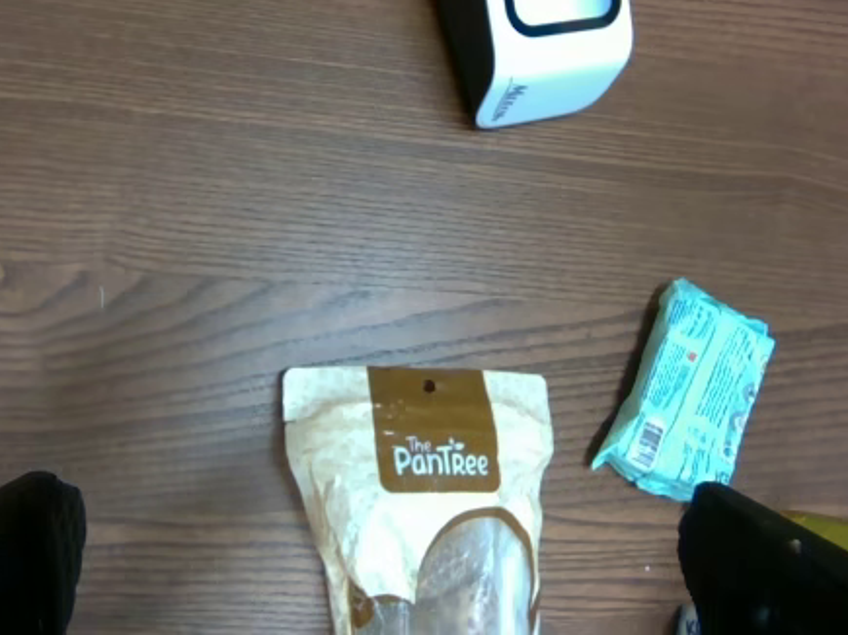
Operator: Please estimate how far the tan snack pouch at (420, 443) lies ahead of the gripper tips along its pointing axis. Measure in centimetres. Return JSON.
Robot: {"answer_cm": 17.8}
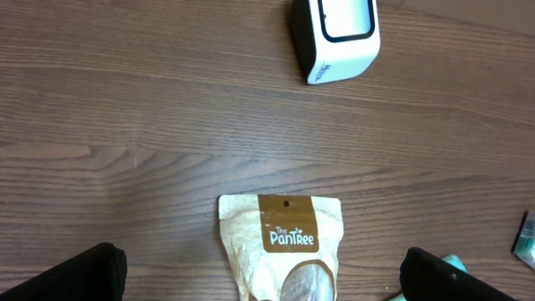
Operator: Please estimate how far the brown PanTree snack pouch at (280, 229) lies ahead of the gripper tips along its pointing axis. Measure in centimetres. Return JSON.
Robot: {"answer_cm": 17.8}
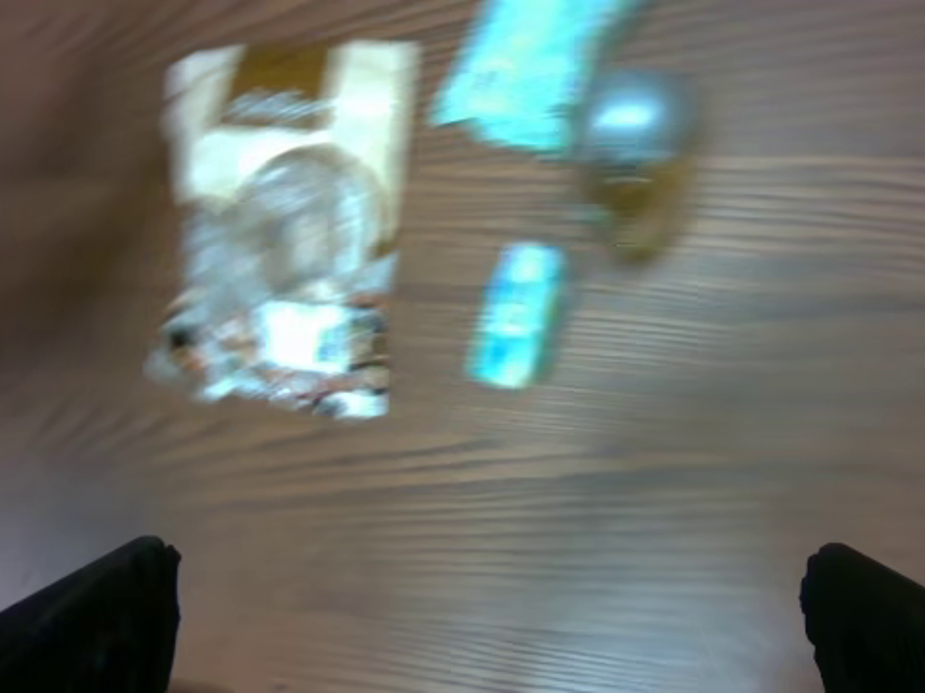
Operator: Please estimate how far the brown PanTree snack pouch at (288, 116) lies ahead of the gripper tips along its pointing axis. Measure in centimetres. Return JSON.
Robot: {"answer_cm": 32.0}
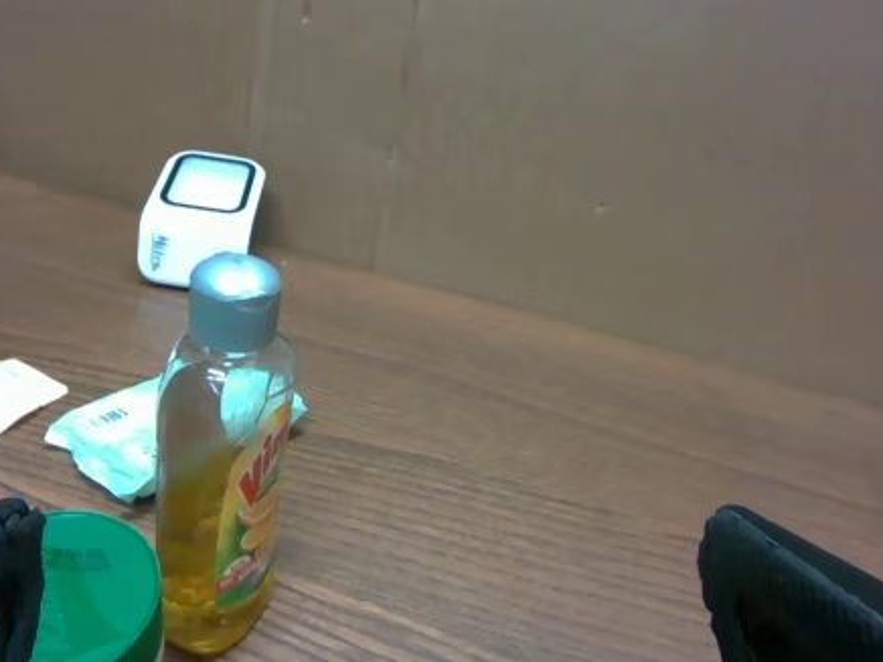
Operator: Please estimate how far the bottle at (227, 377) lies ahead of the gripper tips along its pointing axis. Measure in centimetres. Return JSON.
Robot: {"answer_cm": 12.0}
